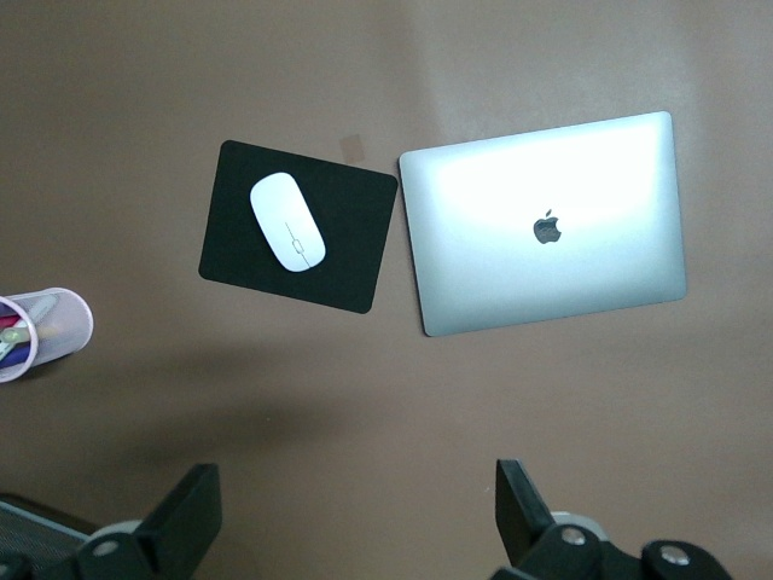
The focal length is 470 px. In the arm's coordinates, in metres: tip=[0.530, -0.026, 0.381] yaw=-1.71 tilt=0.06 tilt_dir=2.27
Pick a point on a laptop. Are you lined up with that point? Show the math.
Laptop: at (548, 224)
Where the gripper would land: (394, 305)
Error right in the picture ≈ 0.175 m
Error up in the picture ≈ 0.090 m
Picture right, in the arm's axes = (cos(yaw), sin(yaw)) = (cos(-1.71), sin(-1.71)) = (-0.139, -0.990)
Picture up, in the arm's axes = (-sin(yaw), cos(yaw)) = (0.990, -0.139)
Move = error right × picture right + error up × picture up = 0.175 × (-0.139, -0.990) + 0.090 × (0.990, -0.139) = (0.065, -0.186) m
Goal = tip + move = (0.530, -0.026) + (0.065, -0.186) = (0.595, -0.212) m
Distance to move = √(0.065² + (-0.186)²) = 0.197 m
Lined up (within 0.02 m)? 0.197 ≥ 0.02, so no
